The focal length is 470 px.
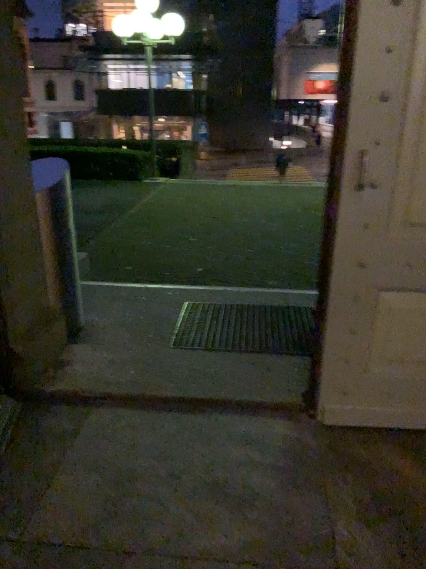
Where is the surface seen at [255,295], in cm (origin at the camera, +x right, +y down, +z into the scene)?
(33, 13, 359)

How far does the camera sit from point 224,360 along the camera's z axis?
2648 mm

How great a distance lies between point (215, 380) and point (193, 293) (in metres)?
1.32

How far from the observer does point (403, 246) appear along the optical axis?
72.1 inches

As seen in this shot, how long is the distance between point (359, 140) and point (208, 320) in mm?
1733

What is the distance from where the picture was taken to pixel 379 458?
1.94m

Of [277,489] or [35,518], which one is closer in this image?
[35,518]

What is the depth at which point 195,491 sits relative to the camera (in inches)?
69.3

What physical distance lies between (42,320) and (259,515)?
4.75ft

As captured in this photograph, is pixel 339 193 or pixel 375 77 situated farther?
pixel 339 193

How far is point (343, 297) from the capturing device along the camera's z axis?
6.35 ft

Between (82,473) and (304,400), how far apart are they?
104 cm

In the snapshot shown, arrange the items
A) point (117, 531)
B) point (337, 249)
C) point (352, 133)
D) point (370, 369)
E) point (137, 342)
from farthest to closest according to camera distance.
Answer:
1. point (137, 342)
2. point (370, 369)
3. point (337, 249)
4. point (352, 133)
5. point (117, 531)

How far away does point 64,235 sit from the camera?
2680 mm

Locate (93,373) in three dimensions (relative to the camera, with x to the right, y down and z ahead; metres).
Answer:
(-0.62, 0.50, 2.48)

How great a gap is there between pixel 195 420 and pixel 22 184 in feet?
4.46

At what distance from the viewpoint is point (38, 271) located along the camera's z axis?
2.35 metres

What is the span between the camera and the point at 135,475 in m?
1.83

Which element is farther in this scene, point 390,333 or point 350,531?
point 390,333

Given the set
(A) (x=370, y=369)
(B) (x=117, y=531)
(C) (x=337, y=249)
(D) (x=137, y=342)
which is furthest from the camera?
(D) (x=137, y=342)

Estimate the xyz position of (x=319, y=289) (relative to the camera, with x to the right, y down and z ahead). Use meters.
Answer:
(0.46, 0.05, 2.05)

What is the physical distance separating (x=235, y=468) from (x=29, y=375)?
1141 mm

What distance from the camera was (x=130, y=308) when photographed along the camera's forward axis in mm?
3344
